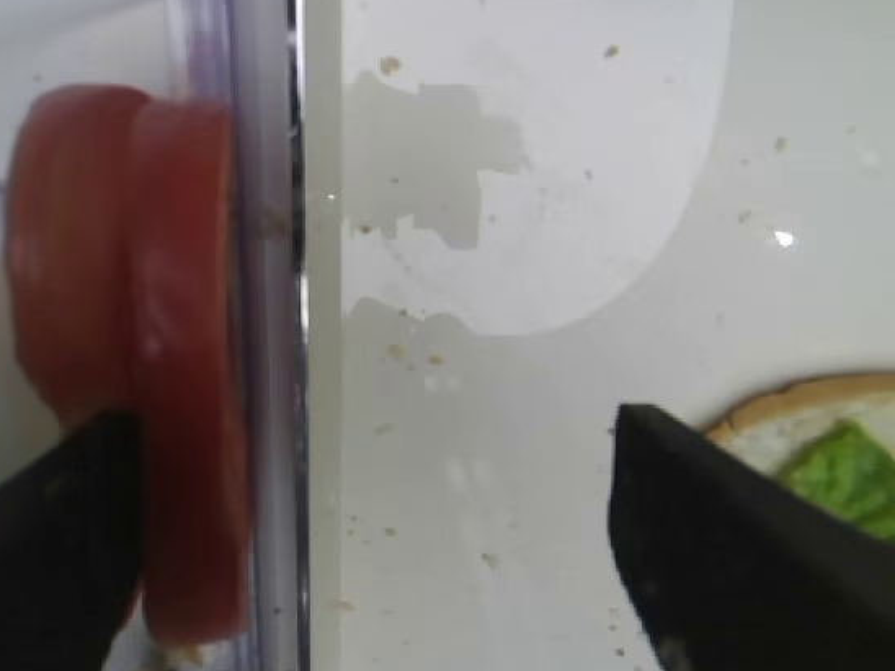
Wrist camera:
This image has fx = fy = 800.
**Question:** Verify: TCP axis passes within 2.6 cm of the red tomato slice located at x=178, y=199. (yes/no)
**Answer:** No

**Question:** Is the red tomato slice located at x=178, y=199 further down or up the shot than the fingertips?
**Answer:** Up

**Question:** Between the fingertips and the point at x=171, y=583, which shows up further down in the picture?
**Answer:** The point at x=171, y=583

